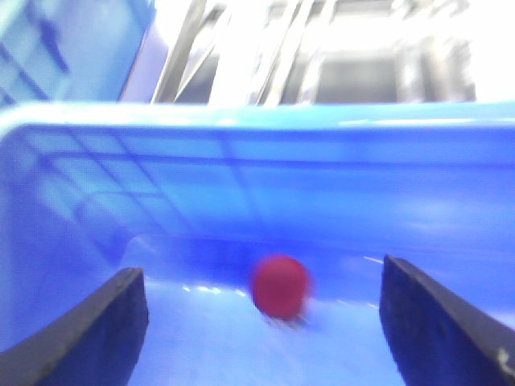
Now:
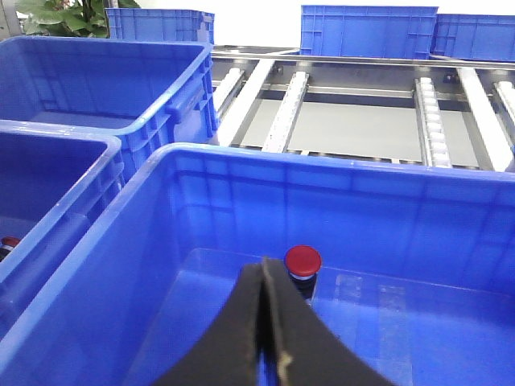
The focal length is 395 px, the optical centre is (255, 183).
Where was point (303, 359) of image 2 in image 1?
on the gripper
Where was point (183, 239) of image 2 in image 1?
[108, 235]
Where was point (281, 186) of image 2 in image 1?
[225, 163]
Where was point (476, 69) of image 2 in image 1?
out of view
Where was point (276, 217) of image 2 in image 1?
[231, 200]
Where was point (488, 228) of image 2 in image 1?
out of view
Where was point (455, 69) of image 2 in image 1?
out of view
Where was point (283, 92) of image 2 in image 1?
out of view
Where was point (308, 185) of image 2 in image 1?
[269, 159]
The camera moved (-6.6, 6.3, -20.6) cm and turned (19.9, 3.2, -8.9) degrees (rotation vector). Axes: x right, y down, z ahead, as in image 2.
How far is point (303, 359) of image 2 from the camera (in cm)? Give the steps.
Same point in image 1: it moves with the camera, so can't triangulate
Estimated depth ≈ 6.8 cm
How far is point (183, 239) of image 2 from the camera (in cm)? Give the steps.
Same point in image 1: (108, 235)
Lens distortion: small
Corrected for the turn = (108, 235) rotated by (-19.9, -3.2, 8.9) degrees = (46, 360)
Shift in x = 46 - 183 = -137 px
Pixels from centre = 46 - 255 = -209 px
Depth = (focal length × move right - pixels from centre × move ahead) / shift = (395 × (-6.6) - (-209) × (-20.6)) / (-137) = (-2607 - 4305.4) / (-137) = -6912.4 / (-137) = 50.5 cm
